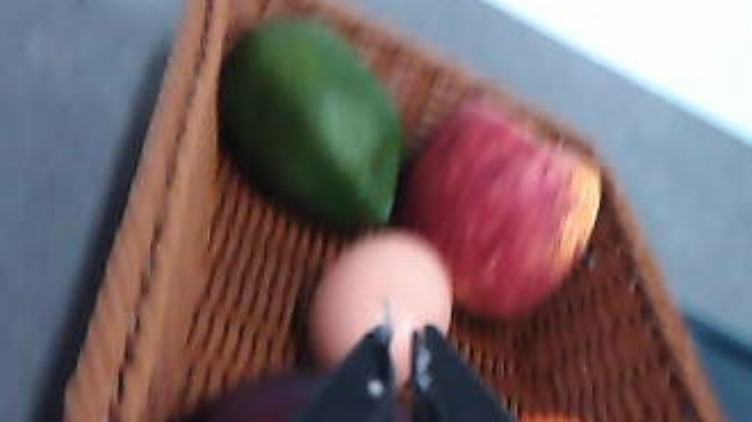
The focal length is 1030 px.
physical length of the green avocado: 0.081 metres.
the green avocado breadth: 0.057 metres.
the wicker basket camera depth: 0.336 metres.
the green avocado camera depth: 0.360 metres.
